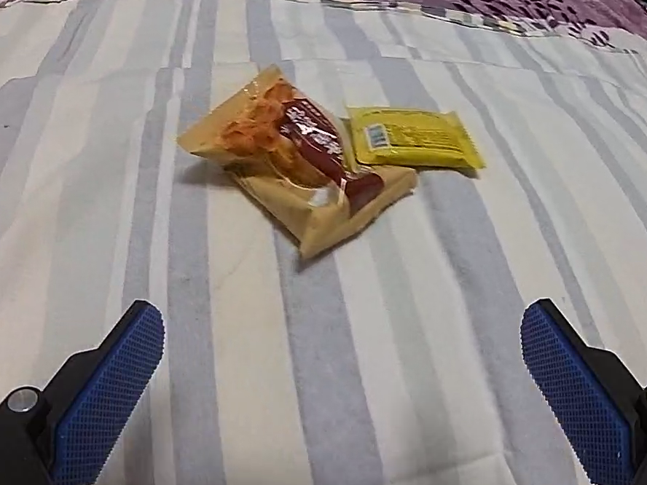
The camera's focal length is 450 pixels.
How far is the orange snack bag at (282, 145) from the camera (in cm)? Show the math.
Physical size ~ 9.7 cm
Edge pixels: (230, 98), (369, 223)
Apparent size = sqrt((369 - 230)**2 + (223 - 98)**2) = 187 px
Distance = focal length * physical size / apparent size = 450 * 9.7 / 187 = 23.3 cm
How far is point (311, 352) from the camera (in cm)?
17.7
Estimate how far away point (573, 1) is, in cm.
70.6
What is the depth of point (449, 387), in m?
0.175
